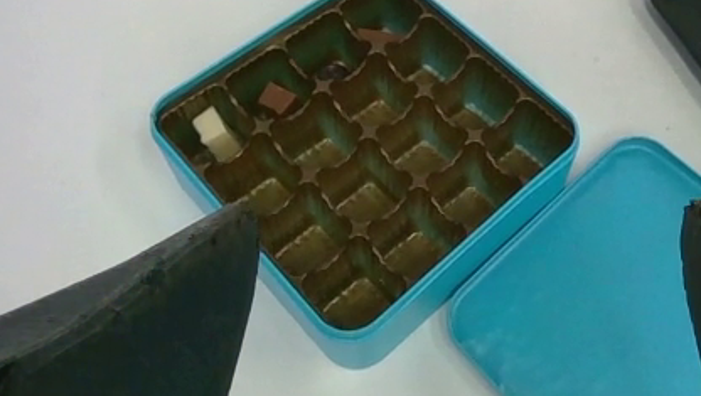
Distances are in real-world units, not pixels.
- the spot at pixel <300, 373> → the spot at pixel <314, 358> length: 1.0 cm
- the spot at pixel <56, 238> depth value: 46.0 cm
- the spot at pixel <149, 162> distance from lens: 47.9 cm
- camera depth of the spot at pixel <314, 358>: 41.3 cm
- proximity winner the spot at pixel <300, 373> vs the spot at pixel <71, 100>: The spot at pixel <300, 373>
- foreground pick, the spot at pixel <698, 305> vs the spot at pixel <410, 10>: The spot at pixel <698, 305>
